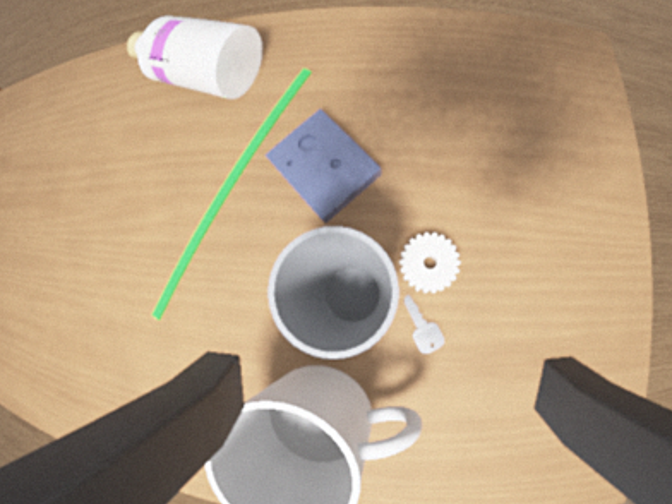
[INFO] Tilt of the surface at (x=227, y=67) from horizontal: 90°
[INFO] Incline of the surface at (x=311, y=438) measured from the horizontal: 0°
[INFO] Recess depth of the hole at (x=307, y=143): 0.6cm
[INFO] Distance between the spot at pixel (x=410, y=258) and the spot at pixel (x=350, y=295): 5.5cm
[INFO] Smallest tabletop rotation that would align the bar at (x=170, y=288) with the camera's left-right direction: 59°
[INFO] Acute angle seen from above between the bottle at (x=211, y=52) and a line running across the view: 23°
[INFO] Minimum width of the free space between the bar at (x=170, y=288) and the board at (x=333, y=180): 1.8cm
